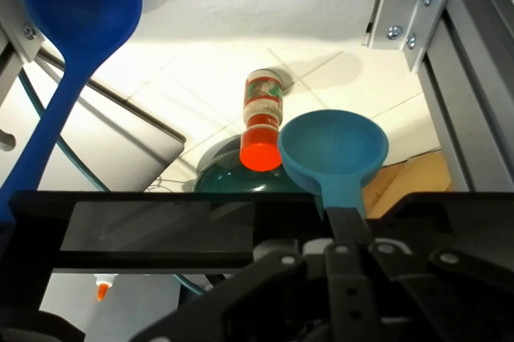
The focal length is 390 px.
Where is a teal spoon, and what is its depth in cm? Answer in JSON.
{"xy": [333, 141], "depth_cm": 22.6}
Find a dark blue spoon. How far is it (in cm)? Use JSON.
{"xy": [83, 25], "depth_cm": 29.7}
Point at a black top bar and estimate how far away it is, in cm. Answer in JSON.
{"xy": [157, 225], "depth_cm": 18.9}
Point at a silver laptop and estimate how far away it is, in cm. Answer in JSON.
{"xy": [120, 136], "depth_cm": 51.2}
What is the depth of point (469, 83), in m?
0.25
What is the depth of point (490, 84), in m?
0.23
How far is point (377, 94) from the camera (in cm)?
46.2
